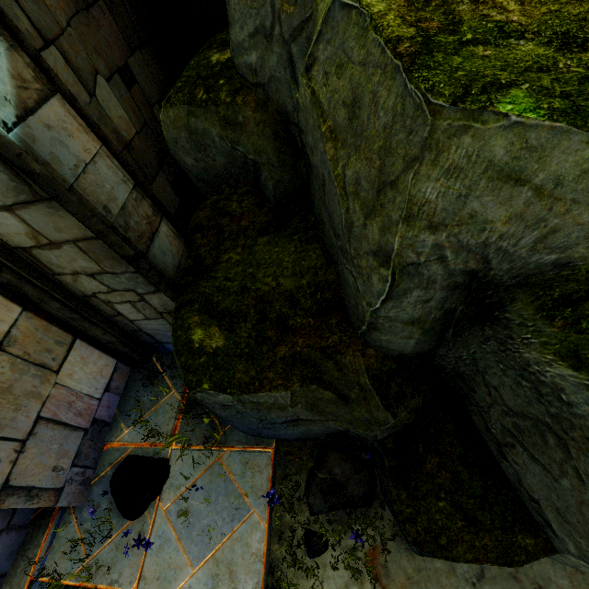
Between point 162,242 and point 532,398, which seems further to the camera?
point 162,242

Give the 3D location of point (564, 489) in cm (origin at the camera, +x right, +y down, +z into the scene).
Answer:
(133, 96, 146)

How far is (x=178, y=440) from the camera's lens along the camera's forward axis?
10.5 ft

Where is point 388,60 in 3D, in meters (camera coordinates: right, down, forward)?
(0.41, -1.03, 1.29)

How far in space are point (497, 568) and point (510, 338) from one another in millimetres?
2262

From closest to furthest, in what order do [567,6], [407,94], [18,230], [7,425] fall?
[407,94]
[567,6]
[18,230]
[7,425]

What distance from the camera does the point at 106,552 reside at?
2.82 meters

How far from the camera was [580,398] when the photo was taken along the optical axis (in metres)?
1.21

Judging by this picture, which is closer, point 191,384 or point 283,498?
point 191,384

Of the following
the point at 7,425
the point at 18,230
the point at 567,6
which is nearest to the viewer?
the point at 567,6

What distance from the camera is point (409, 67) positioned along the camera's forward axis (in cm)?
121

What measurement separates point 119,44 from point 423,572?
22.7ft

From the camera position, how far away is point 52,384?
287cm

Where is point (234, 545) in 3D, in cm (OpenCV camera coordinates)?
(-54, 225, 264)

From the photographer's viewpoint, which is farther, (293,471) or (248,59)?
(293,471)

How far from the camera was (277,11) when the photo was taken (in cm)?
213

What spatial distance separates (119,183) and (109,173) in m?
0.10

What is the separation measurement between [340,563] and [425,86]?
137 inches

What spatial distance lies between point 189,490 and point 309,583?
4.47ft

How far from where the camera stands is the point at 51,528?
3.03 meters

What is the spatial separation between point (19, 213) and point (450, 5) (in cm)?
277

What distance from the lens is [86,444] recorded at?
3186mm

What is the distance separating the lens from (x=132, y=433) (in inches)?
134
